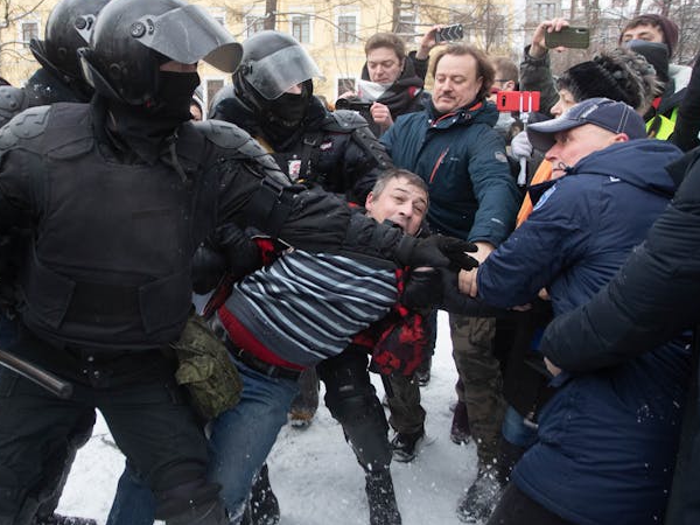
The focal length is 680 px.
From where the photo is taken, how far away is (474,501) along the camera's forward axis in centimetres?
298

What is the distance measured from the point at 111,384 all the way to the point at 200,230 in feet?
1.76

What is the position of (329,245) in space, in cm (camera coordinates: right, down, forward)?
(-7, -6, 230)

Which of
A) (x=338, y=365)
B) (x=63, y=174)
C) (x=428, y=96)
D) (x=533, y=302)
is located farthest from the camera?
(x=428, y=96)

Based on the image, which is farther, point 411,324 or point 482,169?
point 482,169

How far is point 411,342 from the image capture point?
255 centimetres

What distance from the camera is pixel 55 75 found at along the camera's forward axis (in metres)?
2.52

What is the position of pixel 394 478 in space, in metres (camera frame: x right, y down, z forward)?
(0.22, 1.06, 3.33)

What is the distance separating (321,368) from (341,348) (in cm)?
36

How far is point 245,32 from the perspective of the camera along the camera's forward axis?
18349 mm

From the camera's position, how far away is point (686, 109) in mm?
2986

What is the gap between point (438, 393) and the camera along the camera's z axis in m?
4.41

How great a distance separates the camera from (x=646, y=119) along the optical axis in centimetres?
338

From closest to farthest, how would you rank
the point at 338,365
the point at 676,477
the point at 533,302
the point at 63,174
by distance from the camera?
the point at 676,477
the point at 63,174
the point at 533,302
the point at 338,365

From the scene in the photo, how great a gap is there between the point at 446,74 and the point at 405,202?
905 mm

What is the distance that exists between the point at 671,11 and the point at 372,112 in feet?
36.6

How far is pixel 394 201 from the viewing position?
2.76 meters

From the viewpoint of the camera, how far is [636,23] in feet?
12.7

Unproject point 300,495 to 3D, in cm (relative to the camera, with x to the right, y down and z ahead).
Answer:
(-23, 108, 315)

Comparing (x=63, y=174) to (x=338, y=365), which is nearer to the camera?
(x=63, y=174)

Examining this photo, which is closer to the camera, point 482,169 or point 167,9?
point 167,9

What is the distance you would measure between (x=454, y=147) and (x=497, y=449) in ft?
4.69

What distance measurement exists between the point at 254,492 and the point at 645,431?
1.76m
